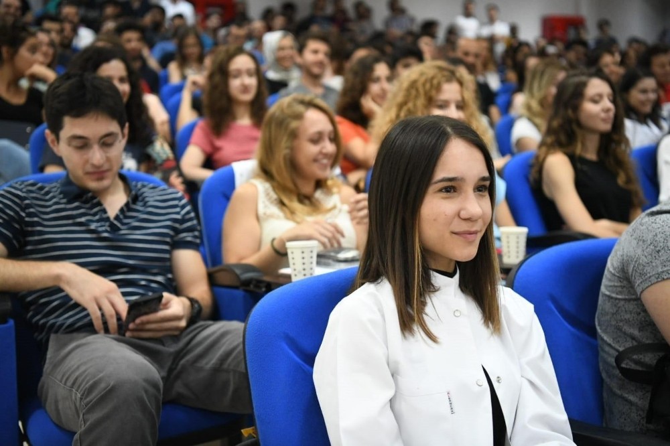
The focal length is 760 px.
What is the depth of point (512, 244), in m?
2.234
